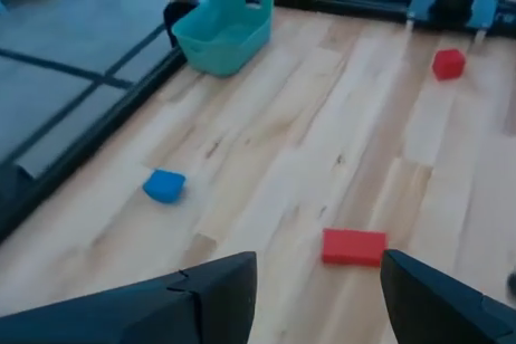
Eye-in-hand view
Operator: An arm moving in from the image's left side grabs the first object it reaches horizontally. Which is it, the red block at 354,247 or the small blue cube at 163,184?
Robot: The small blue cube
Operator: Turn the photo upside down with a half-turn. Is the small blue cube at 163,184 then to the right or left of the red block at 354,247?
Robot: Right
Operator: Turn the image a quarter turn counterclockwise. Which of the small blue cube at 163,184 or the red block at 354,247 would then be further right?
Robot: The red block
